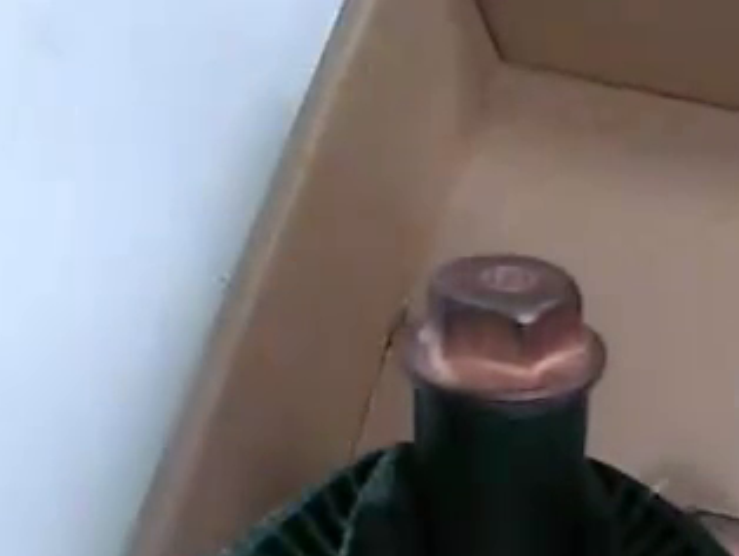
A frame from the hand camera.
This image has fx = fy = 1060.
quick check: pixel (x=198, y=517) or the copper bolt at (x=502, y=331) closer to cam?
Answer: the copper bolt at (x=502, y=331)
